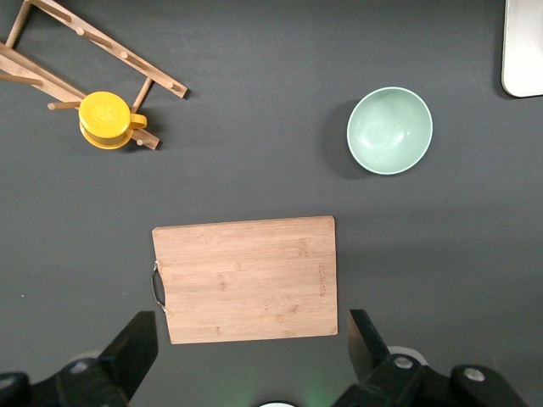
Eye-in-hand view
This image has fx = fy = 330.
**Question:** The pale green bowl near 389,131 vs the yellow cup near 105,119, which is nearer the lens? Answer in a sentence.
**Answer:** The nearer to the camera, of the pale green bowl near 389,131 and the yellow cup near 105,119, is the yellow cup.

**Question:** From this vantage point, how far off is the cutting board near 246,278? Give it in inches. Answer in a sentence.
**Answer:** In this image, the depth of the cutting board near 246,278 is roughly 24.2 inches.

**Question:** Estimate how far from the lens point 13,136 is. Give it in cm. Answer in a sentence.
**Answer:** The range from the camera to point 13,136 is 57.1 centimetres.

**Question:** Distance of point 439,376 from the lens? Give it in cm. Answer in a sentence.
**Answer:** Point 439,376 appears at a camera distance of 10.6 centimetres.

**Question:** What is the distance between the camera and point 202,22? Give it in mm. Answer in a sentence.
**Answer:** The distance between the lens and point 202,22 is 529 millimetres.

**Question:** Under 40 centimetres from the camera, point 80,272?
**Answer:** no

